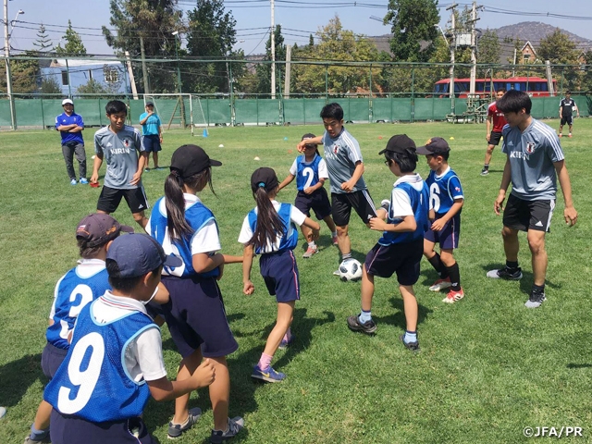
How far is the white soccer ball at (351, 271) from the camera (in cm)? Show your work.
Edge pixels: (338, 269), (361, 269)
True span ≈ 29.9 cm
Apparent span = 361 − 338 = 23 px
Focal length ≈ 480 px
Distance from the camera = focal length × true span ÷ apparent span = 480 × 29.9 ÷ 23 = 624.0 cm
